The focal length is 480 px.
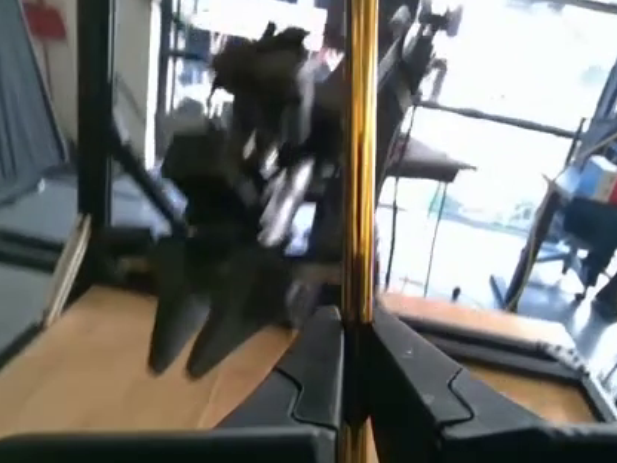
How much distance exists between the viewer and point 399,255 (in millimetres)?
3050

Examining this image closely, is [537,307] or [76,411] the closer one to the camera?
[76,411]

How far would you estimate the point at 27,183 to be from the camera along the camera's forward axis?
3064 millimetres

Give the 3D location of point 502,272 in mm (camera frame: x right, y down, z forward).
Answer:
(1244, 263, 3070)

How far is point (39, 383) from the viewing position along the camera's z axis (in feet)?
1.705

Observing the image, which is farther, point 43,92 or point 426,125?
point 426,125

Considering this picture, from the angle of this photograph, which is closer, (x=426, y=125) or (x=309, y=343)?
(x=309, y=343)

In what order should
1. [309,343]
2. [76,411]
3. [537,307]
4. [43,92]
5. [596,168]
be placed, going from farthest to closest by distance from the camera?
[43,92], [537,307], [596,168], [76,411], [309,343]

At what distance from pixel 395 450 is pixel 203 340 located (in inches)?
8.11

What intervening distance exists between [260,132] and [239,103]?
0.023m

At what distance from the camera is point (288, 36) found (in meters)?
0.333

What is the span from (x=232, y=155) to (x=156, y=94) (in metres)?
3.563

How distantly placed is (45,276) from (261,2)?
2831 millimetres

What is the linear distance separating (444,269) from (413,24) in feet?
8.462

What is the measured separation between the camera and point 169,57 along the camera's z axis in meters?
3.461

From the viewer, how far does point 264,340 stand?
0.663 metres

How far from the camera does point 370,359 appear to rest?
8.9cm

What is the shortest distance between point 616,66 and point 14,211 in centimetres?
388.3

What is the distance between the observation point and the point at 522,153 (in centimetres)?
344.2

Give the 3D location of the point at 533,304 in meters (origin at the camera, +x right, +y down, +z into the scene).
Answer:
(1.285, 0.420, 2.723)

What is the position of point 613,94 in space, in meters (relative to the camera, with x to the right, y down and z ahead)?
(2.067, -0.929, 3.243)

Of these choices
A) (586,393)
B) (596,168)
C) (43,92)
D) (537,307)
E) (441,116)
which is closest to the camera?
(586,393)

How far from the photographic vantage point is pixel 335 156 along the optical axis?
40.3 centimetres
